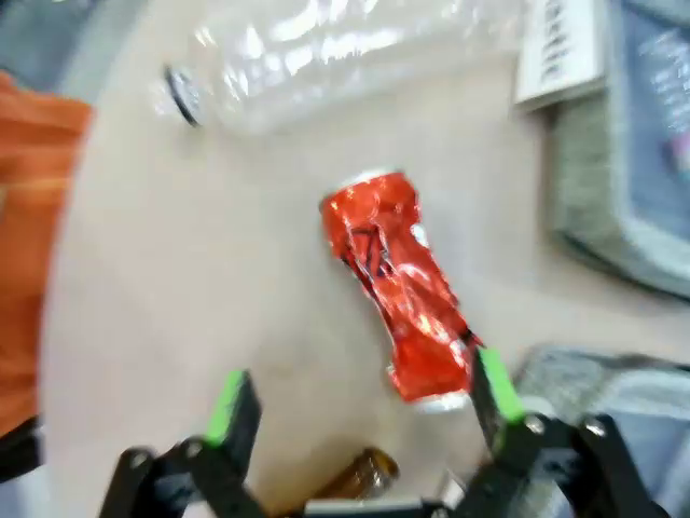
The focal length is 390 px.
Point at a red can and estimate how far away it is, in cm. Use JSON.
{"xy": [399, 292], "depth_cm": 19.3}
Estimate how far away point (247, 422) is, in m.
0.125
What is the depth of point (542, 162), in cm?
23.6
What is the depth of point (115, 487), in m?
0.075
